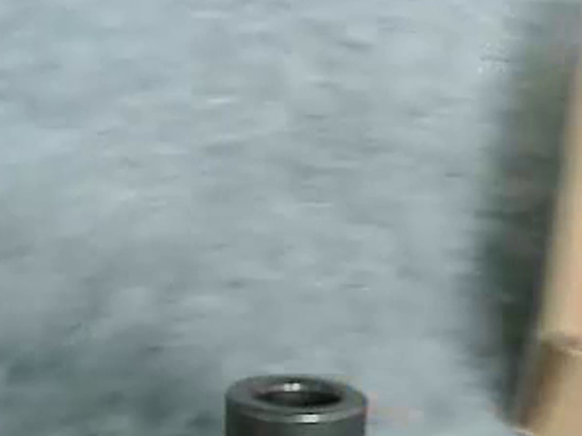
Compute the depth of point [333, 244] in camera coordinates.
23.8 centimeters
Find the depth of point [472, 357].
21.2 centimeters
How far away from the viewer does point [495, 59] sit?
29.2 centimeters
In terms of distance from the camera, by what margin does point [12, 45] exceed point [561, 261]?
11.9 centimeters
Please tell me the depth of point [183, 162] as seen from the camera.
26.1 centimeters
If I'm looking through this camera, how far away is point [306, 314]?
22.2 centimeters
